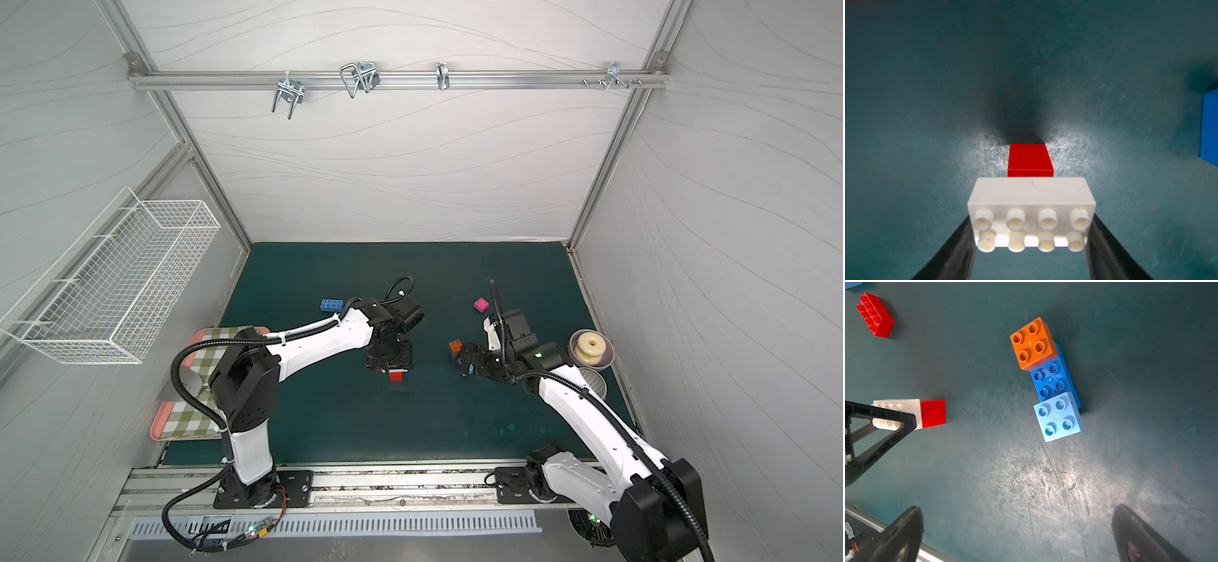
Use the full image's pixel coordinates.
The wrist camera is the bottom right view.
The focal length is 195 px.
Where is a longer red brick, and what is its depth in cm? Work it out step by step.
Pixel: (875, 315)
Endpoints: (865, 322), (885, 309)
Size in pixels = sqrt((885 - 865)^2 + (322 - 309)^2) = 24 px
True size ≈ 3.9 cm
Depth = focal length * true size / size in pixels = 195 * 3.9 / 24 = 31.7 cm
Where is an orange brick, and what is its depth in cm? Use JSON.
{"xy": [1031, 343], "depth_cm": 17.1}
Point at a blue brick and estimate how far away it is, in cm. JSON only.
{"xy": [1050, 378], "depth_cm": 18.5}
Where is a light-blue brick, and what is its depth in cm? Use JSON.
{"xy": [1057, 417], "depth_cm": 16.4}
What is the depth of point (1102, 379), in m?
0.183
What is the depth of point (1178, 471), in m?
0.161
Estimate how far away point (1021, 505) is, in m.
0.230
